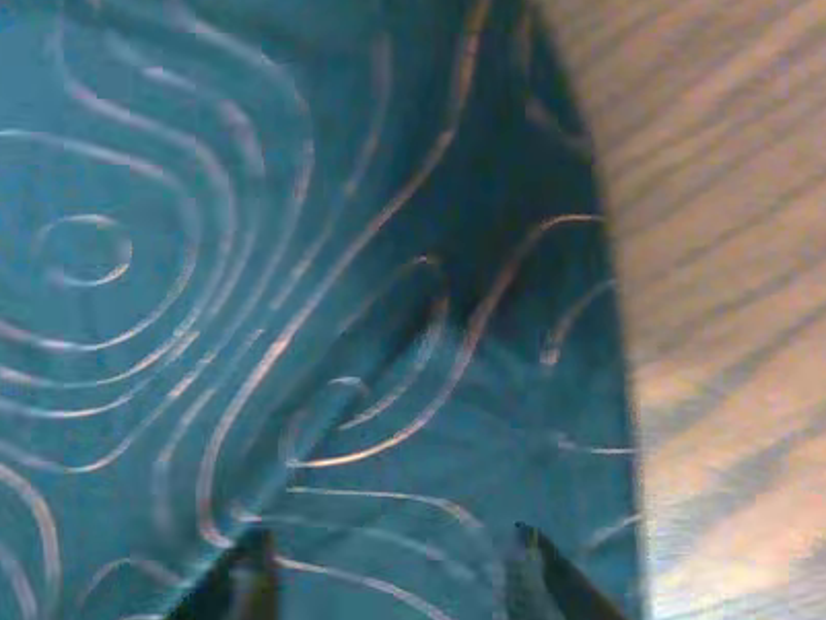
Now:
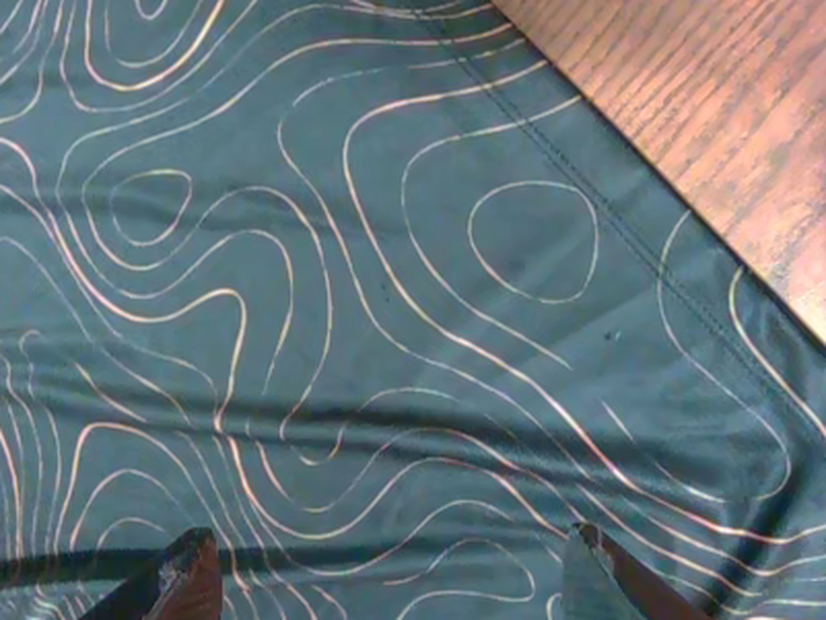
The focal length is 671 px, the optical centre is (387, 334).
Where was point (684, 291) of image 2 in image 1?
out of view
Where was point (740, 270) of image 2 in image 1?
out of view
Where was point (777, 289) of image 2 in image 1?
out of view
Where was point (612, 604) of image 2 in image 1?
on the gripper
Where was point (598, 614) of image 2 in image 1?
on the gripper
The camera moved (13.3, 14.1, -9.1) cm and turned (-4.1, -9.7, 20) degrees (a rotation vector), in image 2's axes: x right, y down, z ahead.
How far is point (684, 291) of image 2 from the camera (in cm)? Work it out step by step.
Same point in image 1: out of view, so can't triangulate
Depth by eye: about 21.2 cm
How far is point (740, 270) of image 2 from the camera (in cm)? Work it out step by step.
Same point in image 1: out of view, so can't triangulate
Depth by eye: about 20.6 cm
